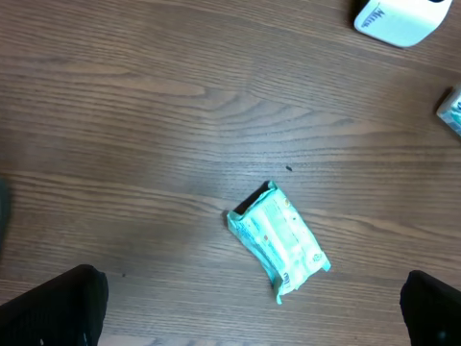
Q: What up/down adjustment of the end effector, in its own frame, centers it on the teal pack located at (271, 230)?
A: It's 13.1cm down in the gripper's frame.
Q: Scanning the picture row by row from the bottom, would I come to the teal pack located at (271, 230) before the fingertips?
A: No.
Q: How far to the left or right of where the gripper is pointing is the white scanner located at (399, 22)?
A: 16.9cm right.
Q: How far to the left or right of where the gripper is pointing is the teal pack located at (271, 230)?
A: 2.0cm right.
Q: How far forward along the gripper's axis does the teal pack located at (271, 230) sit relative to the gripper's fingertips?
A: Around 20.6cm forward.
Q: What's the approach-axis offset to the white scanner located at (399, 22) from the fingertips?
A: 32.8cm more.
